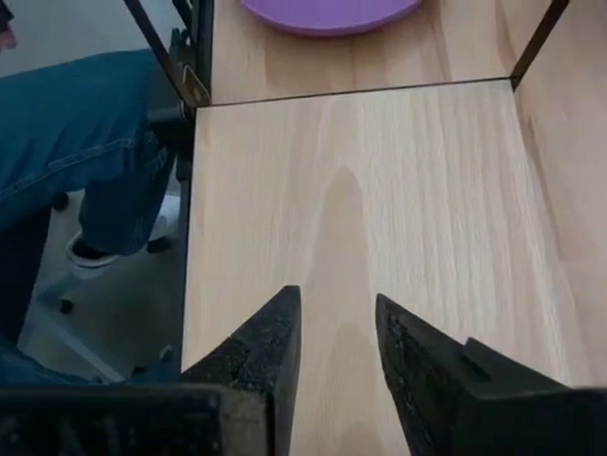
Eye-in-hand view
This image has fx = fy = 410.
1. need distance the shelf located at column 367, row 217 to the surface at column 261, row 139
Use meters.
~0.08 m.
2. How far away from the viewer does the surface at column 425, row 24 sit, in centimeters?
~33 cm.
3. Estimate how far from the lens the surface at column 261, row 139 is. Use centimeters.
~26 cm.
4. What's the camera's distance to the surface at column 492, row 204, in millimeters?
~228 mm.
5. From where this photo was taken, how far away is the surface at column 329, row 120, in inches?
~10 in.
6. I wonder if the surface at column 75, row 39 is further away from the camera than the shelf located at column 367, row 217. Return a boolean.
True
